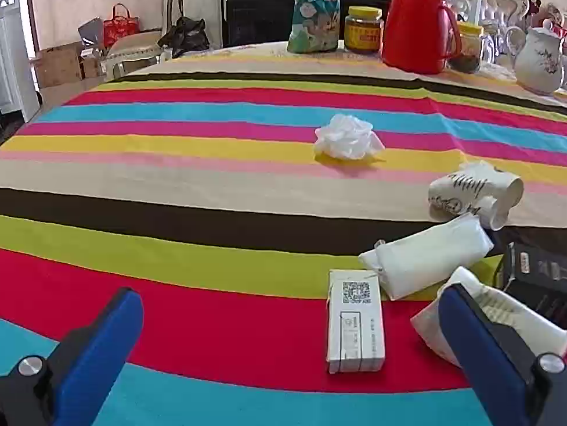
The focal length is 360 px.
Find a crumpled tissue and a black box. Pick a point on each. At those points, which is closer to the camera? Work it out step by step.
Crumpled tissue: pixel (347, 136), depth ≈ 35.4 cm
Black box: pixel (552, 288), depth ≈ 17.3 cm
Depths: 17.3 < 35.4
Closer: black box
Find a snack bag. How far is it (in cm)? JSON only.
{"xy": [317, 1], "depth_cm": 66.9}
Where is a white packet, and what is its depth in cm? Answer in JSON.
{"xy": [428, 255], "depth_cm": 22.5}
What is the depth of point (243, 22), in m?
2.040
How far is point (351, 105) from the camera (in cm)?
49.4
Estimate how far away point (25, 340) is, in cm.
17.4
